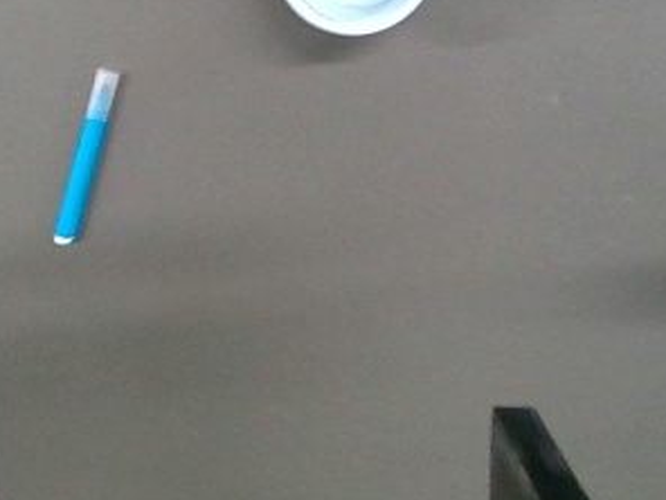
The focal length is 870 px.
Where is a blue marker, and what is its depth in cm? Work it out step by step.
Pixel: (102, 95)
Endpoints: (64, 243), (109, 71)
Size in pixels = √((109 − 64)² + (243 − 71)²) = 178 px
Real size ≈ 13.1 cm
Depth = focal length × real size ÷ size in pixels = 870 × 13.1 ÷ 178 = 64.0 cm
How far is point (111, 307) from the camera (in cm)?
65.1
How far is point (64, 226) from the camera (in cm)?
63.2
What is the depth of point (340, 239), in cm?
62.1
